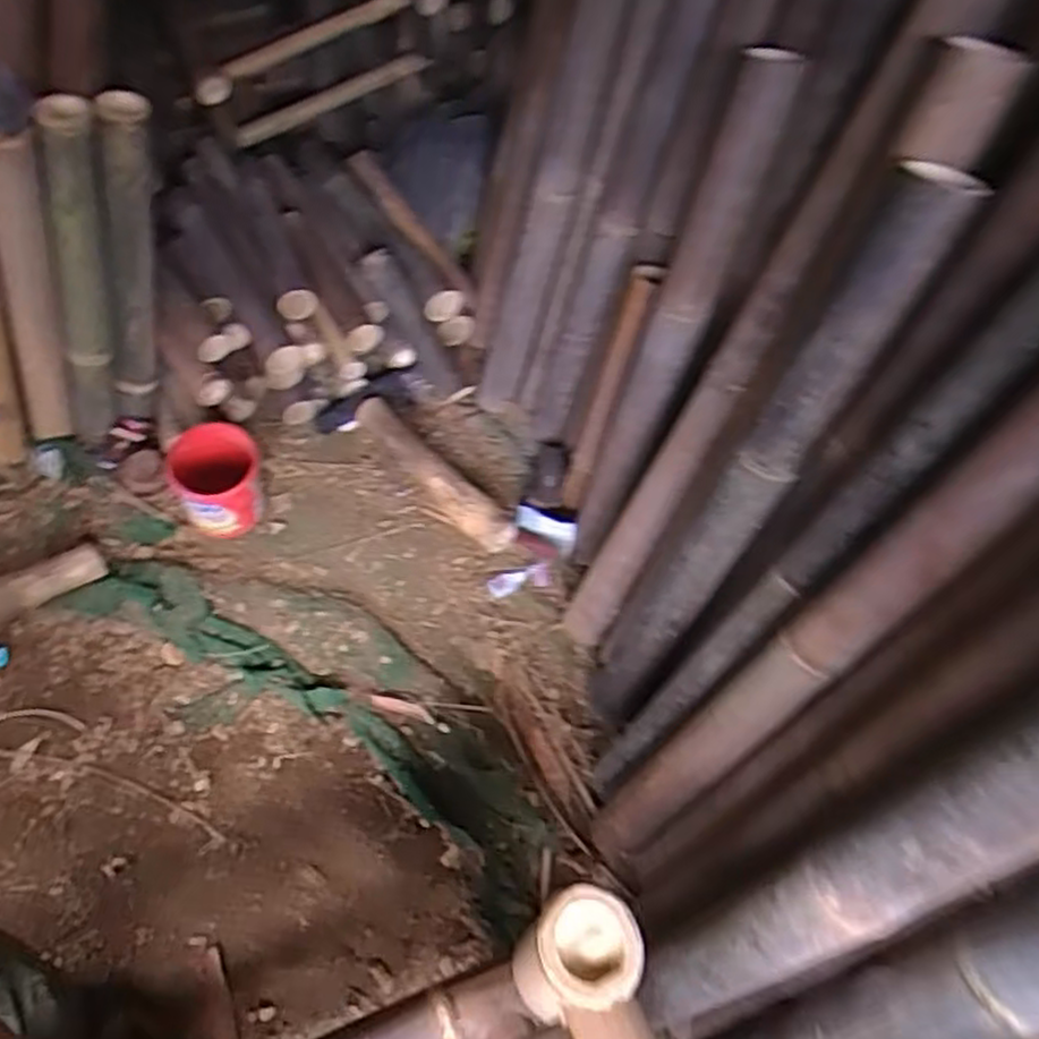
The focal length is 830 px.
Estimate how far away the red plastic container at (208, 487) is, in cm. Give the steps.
Endpoints: (214, 422), (214, 537)
True size ≈ 19.7 cm
Apparent size = 537 − 422 = 115 px
Distance from the camera = focal length × true size ÷ apparent size = 830 × 19.7 ÷ 115 = 142.2 cm
